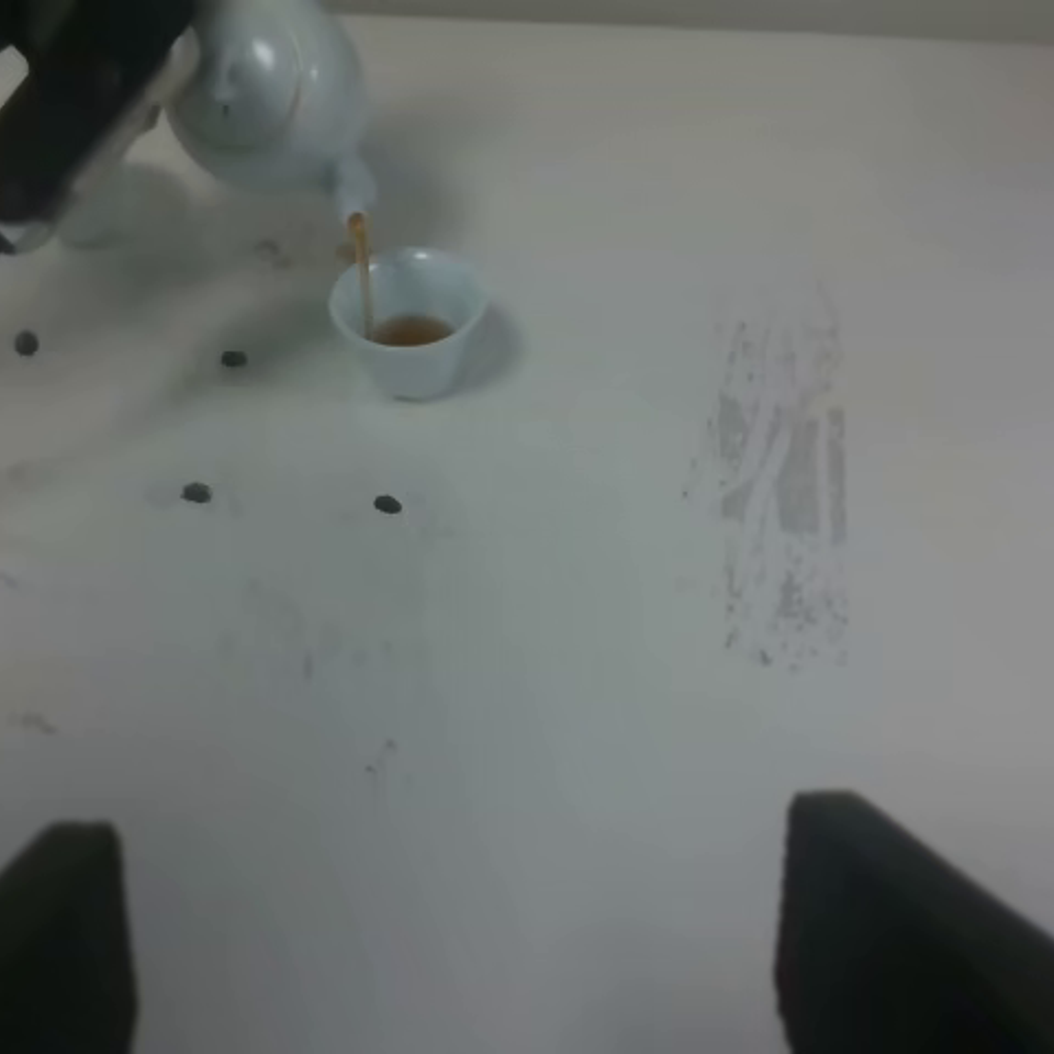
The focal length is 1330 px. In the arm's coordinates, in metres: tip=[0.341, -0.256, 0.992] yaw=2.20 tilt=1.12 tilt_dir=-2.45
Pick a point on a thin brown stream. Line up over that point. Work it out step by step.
Thin brown stream: at (361, 249)
Where the gripper would land: below the image
Error right in the image ≈ -0.029 m
Error up in the image ≈ 0.376 m
Image right, in the arm's axes = (cos(yaw), sin(yaw)) = (cos(2.20), sin(2.20)) = (-0.589, 0.808)
Image up, in the arm's axes = (-sin(yaw), cos(yaw)) = (-0.808, -0.589)
Move = error right × image right + error up × image up = -0.029 × (-0.589, 0.808) + 0.376 × (-0.808, -0.589) = (-0.287, -0.245) m
Target = tip + move = (0.341, -0.256) + (-0.287, -0.245) = (0.054, -0.501) m
Distance to move = √((-0.287)² + (-0.245)²) = 0.377 m
Lined up to begin with (within 0.02 m)? 0.377 ≥ 0.02, so no
